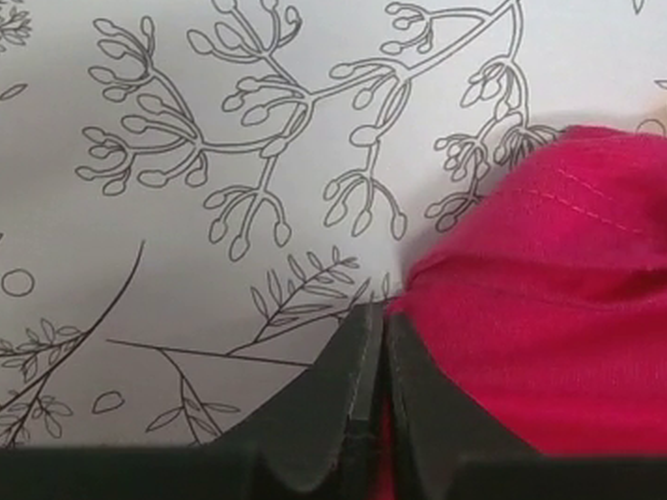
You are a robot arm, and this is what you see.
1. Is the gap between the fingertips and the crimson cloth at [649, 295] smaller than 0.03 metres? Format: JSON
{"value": false}
